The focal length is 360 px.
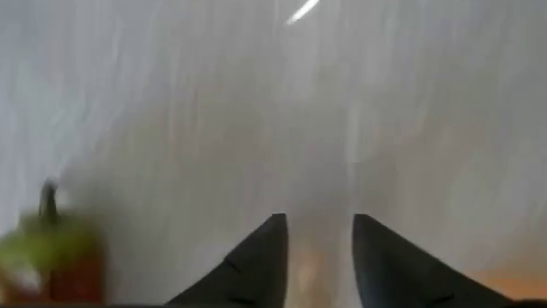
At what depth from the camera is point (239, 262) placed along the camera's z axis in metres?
0.072

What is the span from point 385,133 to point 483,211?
57 mm

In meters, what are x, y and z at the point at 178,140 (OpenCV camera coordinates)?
(-0.041, -0.006, 0.158)

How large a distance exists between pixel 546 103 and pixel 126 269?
20.0 cm

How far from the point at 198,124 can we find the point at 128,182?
39mm

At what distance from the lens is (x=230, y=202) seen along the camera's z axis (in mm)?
159

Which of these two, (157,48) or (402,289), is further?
(157,48)

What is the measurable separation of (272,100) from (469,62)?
3.42 inches

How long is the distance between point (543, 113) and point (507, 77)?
2.3cm

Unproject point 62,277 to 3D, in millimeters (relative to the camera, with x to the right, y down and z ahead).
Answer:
(-80, 46, 137)

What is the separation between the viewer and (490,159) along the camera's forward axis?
156 mm

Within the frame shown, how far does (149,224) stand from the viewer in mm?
160

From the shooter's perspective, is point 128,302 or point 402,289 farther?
point 128,302

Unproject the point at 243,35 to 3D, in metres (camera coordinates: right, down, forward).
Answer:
(-0.013, -0.050, 0.155)

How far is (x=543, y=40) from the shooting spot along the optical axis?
0.503 feet

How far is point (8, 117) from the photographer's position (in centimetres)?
15.9

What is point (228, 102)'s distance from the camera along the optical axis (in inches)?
6.17

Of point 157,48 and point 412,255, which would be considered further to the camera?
point 157,48

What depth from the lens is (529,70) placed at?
154mm

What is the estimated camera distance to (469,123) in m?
0.155

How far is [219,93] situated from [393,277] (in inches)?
4.31
